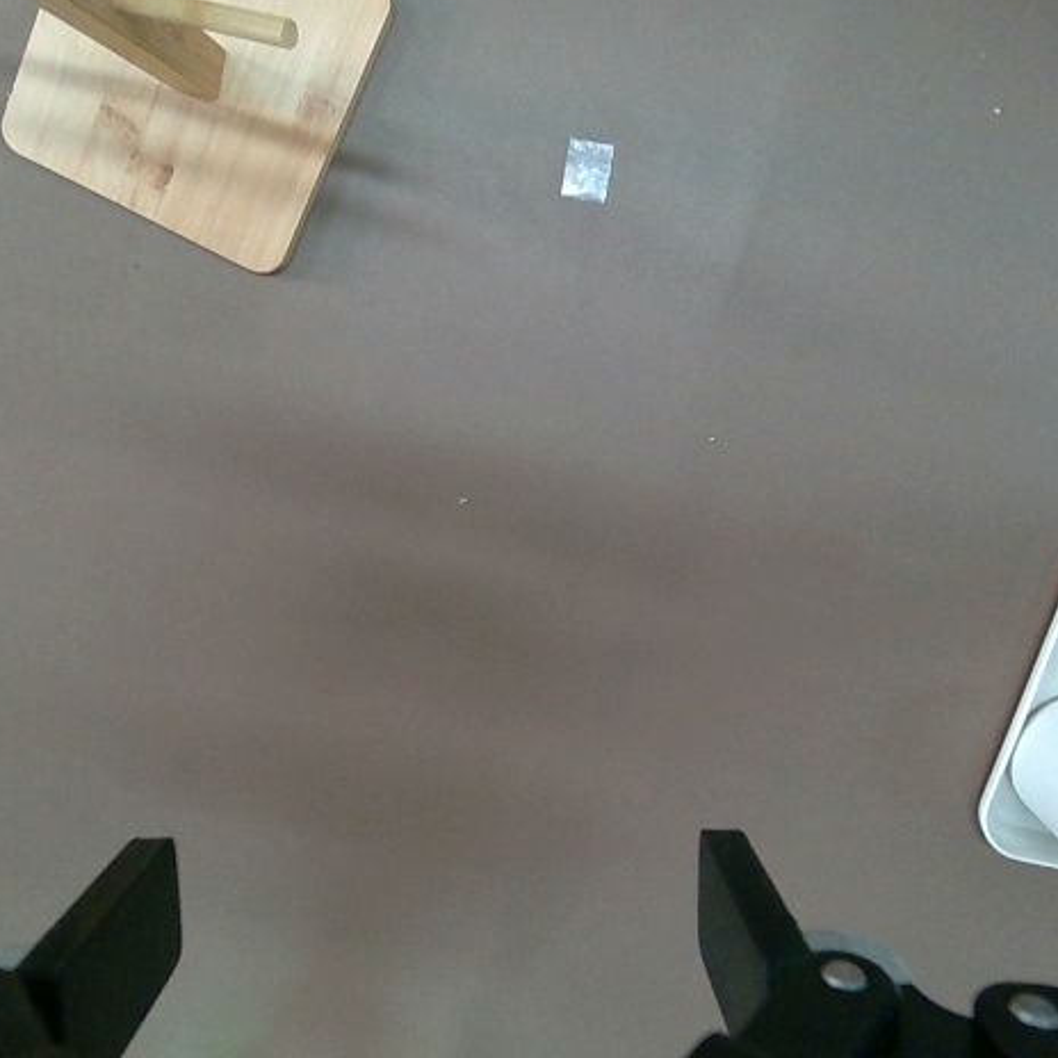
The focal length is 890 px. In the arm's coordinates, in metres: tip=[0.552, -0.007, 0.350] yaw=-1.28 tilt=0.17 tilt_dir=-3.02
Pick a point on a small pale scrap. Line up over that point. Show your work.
Small pale scrap: at (591, 158)
Going straight down, the gripper lands at: (499, 471)
Offset right in the picture: about 0.051 m
Offset up in the picture: about 0.167 m
Picture right, in the arm's axes = (cos(yaw), sin(yaw)) = (cos(-1.28), sin(-1.28)) = (0.287, -0.958)
Picture up, in the arm's axes = (-sin(yaw), cos(yaw)) = (0.958, 0.287)
Move = offset right * picture right + offset up * picture up = 0.051 * (0.287, -0.958) + 0.167 * (0.958, 0.287) = (0.175, -0.001) m
New position = tip + move = (0.552, -0.007) + (0.175, -0.001) = (0.727, -0.008) m
Length of the move = sqrt(0.175^2 + (-0.001)^2) = 0.175 m
Already lined up (within 0.02 m)? 0.175 >= 0.02, so no
